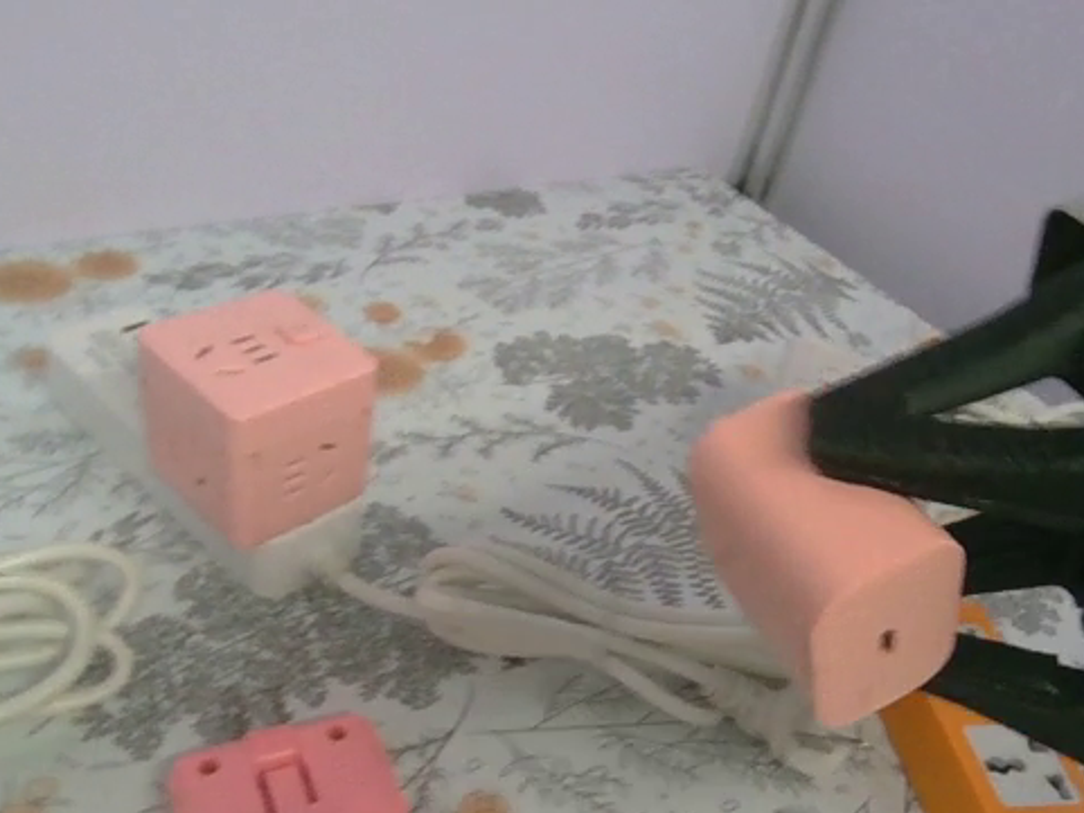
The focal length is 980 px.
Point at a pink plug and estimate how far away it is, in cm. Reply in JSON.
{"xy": [843, 568], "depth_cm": 14.7}
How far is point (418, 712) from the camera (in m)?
0.346
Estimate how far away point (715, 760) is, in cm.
35.9
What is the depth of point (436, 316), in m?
0.534
